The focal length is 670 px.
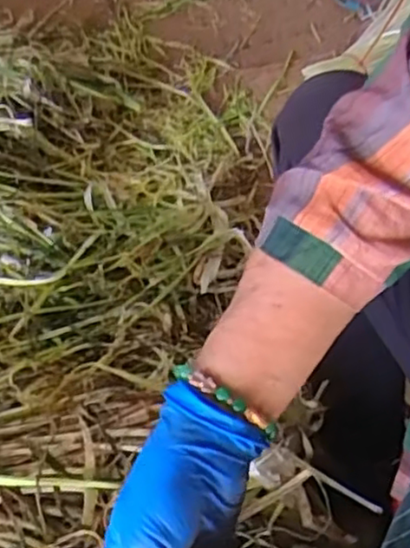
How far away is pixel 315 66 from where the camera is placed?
1.111 meters

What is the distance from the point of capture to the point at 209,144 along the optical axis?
1.079m

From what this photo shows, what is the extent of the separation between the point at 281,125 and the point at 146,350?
0.932ft

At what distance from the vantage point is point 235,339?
36.3cm

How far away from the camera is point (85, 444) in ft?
1.600

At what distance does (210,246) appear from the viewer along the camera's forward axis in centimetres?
90.7

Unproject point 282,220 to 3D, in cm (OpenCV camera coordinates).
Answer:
(4.3, -3.0, 37.7)

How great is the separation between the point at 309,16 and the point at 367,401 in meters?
0.867

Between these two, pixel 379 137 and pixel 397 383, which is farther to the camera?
pixel 397 383

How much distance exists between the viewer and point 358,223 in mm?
367

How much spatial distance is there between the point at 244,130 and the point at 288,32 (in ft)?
0.896

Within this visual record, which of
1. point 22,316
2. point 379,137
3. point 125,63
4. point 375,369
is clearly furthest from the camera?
point 125,63

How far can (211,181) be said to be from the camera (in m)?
1.026

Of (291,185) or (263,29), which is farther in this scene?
(263,29)

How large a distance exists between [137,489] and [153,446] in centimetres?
2.3

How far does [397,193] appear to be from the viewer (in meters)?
0.359

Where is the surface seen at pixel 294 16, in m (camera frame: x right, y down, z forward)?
(0.168, -0.481, 1.272)

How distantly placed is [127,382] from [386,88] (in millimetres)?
326

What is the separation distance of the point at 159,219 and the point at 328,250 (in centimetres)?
56.8

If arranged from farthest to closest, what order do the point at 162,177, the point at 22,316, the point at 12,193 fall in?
the point at 162,177
the point at 12,193
the point at 22,316

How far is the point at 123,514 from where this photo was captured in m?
0.340

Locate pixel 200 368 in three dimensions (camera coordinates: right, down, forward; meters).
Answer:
(-0.002, 0.051, 0.362)

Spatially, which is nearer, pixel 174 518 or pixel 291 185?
pixel 174 518
